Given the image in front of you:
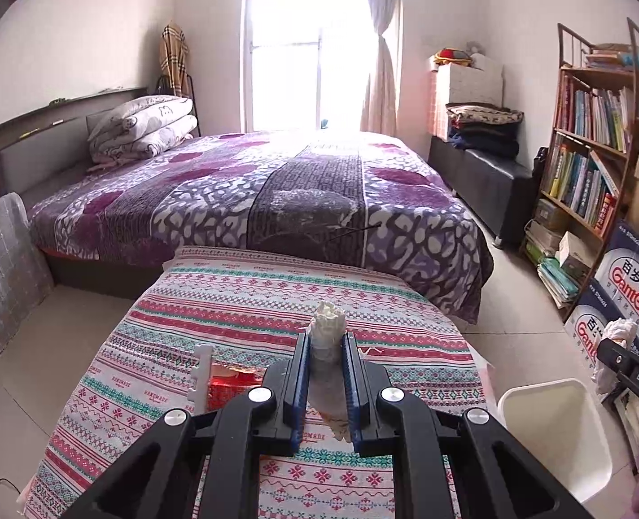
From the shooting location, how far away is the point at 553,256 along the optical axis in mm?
870

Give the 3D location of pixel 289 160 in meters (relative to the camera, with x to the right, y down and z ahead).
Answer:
(-0.111, -0.359, 0.960)

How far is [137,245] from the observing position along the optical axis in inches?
26.08

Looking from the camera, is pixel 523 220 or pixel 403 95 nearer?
pixel 523 220

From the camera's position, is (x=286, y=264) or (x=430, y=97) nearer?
(x=286, y=264)

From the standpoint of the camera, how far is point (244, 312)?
433 mm

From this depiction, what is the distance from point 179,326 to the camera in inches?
16.13

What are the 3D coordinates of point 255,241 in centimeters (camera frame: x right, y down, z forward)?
(-14.5, -4.2, 61.5)

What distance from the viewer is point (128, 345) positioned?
36.7 cm

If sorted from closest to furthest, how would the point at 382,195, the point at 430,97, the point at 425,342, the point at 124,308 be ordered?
the point at 425,342
the point at 382,195
the point at 124,308
the point at 430,97

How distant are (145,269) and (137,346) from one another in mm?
413

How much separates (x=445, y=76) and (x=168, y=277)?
218.1cm

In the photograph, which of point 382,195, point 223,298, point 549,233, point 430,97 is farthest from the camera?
point 430,97

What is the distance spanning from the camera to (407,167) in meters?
0.943

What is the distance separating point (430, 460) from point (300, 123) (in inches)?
110.78

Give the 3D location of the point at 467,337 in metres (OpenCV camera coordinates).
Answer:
(0.456, 0.236, 0.740)

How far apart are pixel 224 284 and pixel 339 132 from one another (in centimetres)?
160.4

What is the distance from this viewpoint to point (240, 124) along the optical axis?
8.003 ft

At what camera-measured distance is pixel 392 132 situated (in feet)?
7.332

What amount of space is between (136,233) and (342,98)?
2298mm

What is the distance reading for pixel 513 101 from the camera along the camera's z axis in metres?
1.404

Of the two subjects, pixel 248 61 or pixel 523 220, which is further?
pixel 248 61

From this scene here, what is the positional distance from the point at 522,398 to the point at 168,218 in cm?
84.4
